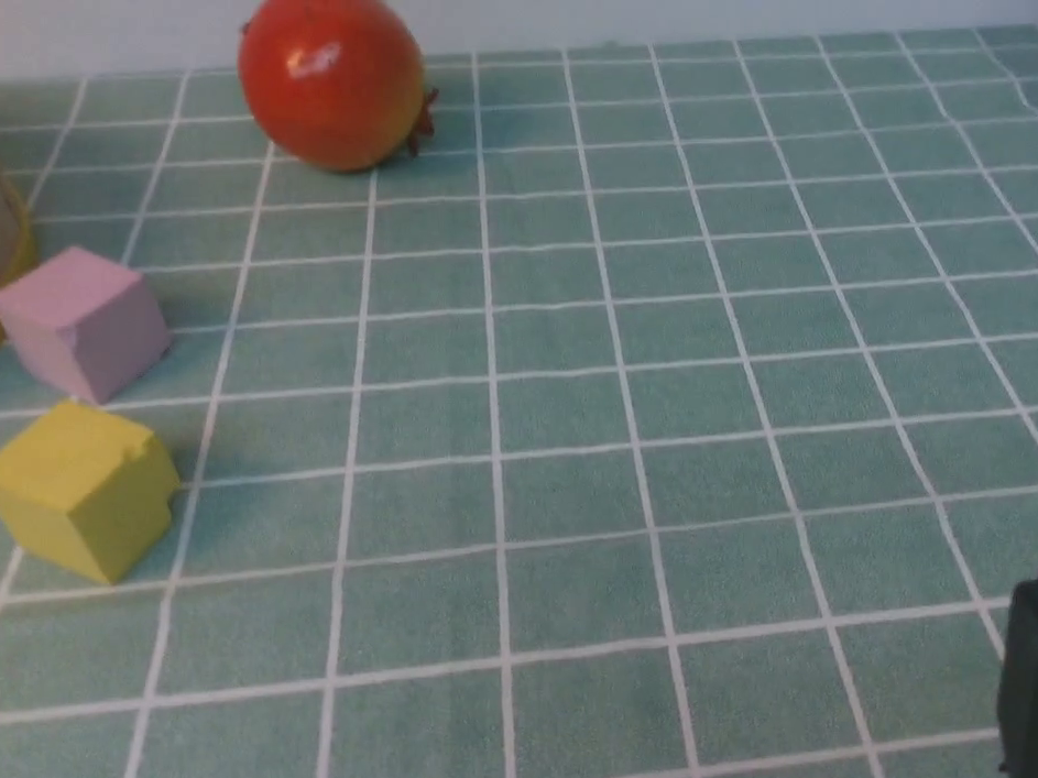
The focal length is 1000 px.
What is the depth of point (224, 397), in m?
0.357
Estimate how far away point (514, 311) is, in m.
0.398
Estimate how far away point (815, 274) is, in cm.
42.5
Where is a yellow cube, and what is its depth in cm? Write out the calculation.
Position in the image: (80, 480)
Endpoints: (24, 549), (146, 428)
Apparent size = √((146 − 24)² + (549 − 428)²) = 172 px
Physical size ≈ 5.3 cm
Depth = focal length × physical size / apparent size = 1000 × 5.3 / 172 = 30.8 cm
